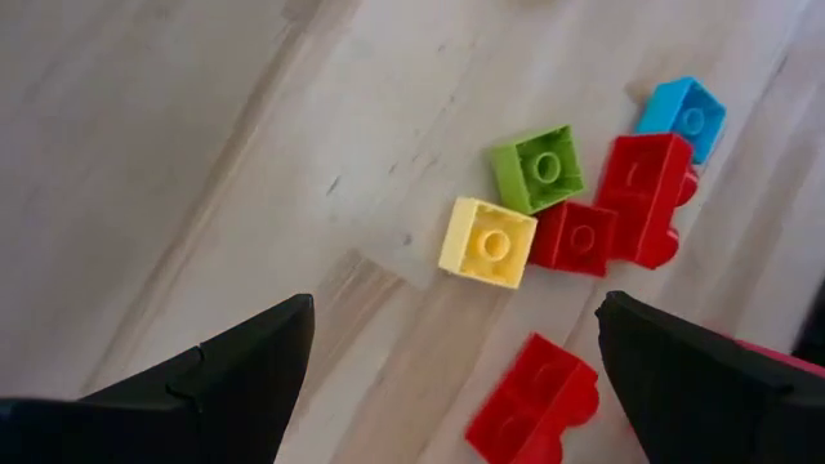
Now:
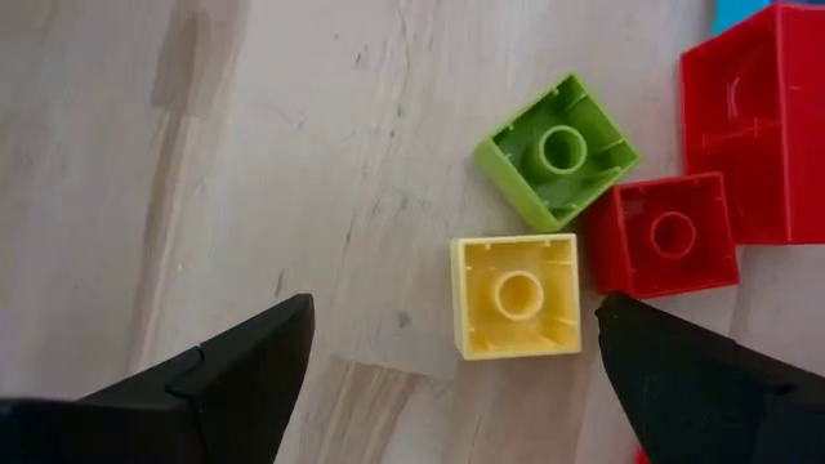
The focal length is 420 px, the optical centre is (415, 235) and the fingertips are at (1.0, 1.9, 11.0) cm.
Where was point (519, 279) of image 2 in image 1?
[499, 235]
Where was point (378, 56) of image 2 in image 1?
[452, 53]
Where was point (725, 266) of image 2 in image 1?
[600, 265]
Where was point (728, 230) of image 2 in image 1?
[609, 245]
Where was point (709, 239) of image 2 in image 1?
[598, 248]
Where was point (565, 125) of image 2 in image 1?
[553, 153]
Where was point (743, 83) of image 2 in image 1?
[639, 167]
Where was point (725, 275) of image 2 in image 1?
[598, 270]
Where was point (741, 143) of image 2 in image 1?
[630, 200]
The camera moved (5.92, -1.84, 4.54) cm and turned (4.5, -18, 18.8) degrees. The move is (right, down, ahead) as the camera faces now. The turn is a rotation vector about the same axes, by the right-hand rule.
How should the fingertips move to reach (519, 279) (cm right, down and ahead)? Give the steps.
In image 1: (499, 235)
Lens distortion: small
With the camera's turn undone = (499, 235) rotated by (-4.5, 18, -18.8) degrees = (649, 216)
Disparity in x = 649 - 519 = 130 px
Pixels from centre = 649 - 415 = 234 px
Depth = (focal length · move right - pixels from centre · move ahead) / disparity = (420 · 5.92 - 234 · 4.54) / 130 = (2486.4 - 1062.36) / 130 = 1424.04 / 130 = 11.0 cm
Right of the camera = (x - centre x) · depth / focal length = (519 - 415) · 11.0 / 420 = 2.7 cm
Down from the camera = (y - centre y) · depth / focal length = (279 - 235) · 11.0 / 420 = 1.2 cm
Offset = (right, down, depth) - fingertips = (2.7, 1.2, 11.0) - (1.0, 1.9, 11.0) = (1.7, -0.7, 0.0) cm
If I closed now, would that point be between the fingertips? yes
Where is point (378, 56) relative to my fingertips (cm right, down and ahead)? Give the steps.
In image 1: (452, 53)
Lens distortion: small
With the camera's turn undone = (452, 53) rotated by (-4.5, 18, -18.8) degrees = (528, 58)
Disparity in x = 528 - 378 = 150 px
Pixels from centre = 528 - 415 = 113 px
Depth = (focal length · move right - pixels from centre · move ahead) / disparity = (420 · 5.92 - 113 · 4.54) / 150 = (2486.4 - 513.02) / 150 = 1973.38 / 150 = 13.2 cm
Right of the camera = (x - centre x) · depth / focal length = (378 - 415) · 13.2 / 420 = -1.2 cm
Down from the camera = (y - centre y) · depth / focal length = (56 - 235) · 13.2 / 420 = -5.6 cm
Offset = (right, down, depth) - fingertips = (-1.2, -5.6, 13.2) - (1.0, 1.9, 11.0) = (-2.2, -7.5, 2.2) cm
If I closed now, would that point be between the fingertips? no
